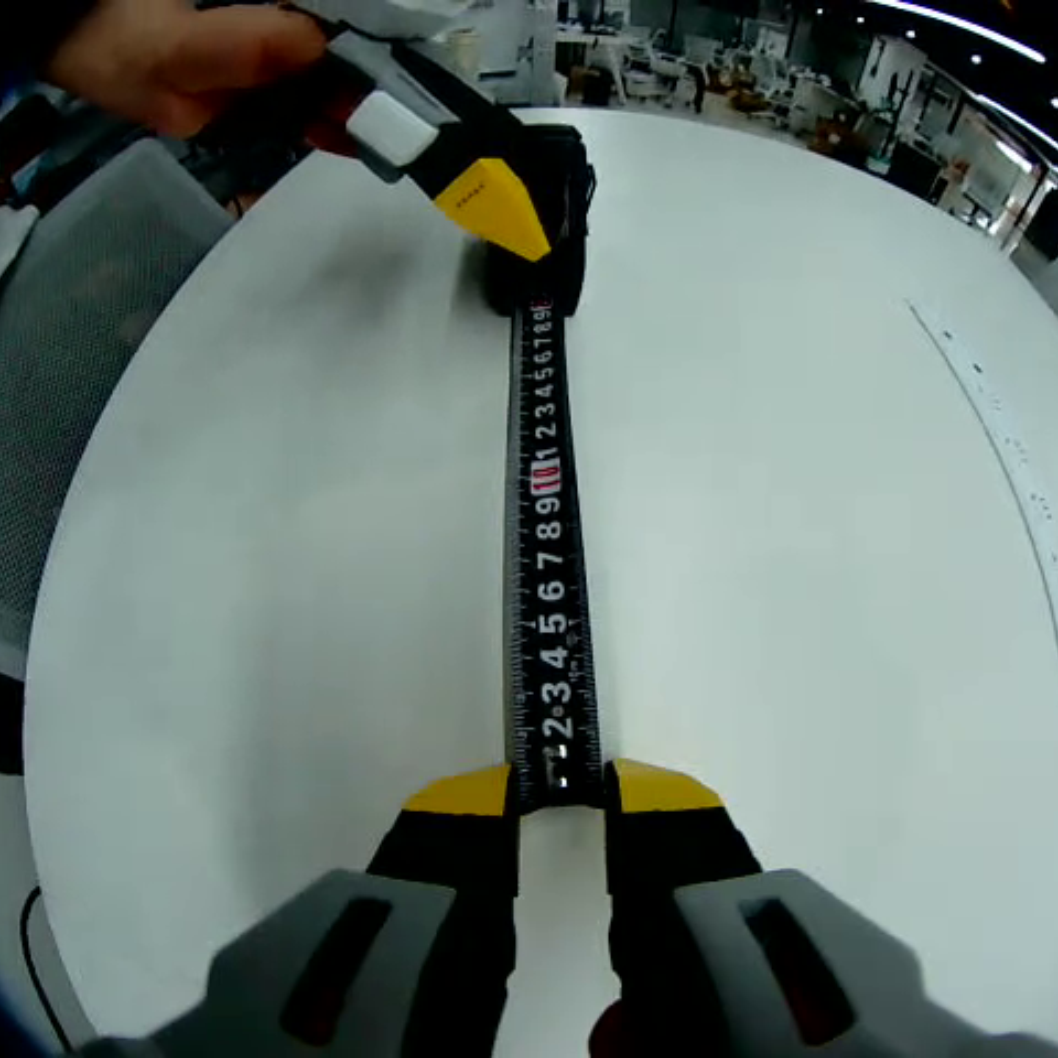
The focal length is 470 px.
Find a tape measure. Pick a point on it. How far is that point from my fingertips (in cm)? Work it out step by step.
Where the fingertips would meet: pixel (581, 757), depth ≈ 12.5 cm
Tape measure: pixel (556, 759), depth ≈ 11.4 cm
Ahead = object depth - fingertip depth = 11.4 - 12.5 = -1.1 cm
Right of the fingertips ≈ -0.7 cm
Down from the fingertips ≈ -0.5 cm
Distance = √(ahead² + right² + down²) = √((-1.1)² + (-0.7)² + (-0.5)²) = 1.4 cm
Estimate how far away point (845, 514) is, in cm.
17.2
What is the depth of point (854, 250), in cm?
28.6
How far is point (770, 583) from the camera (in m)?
0.158
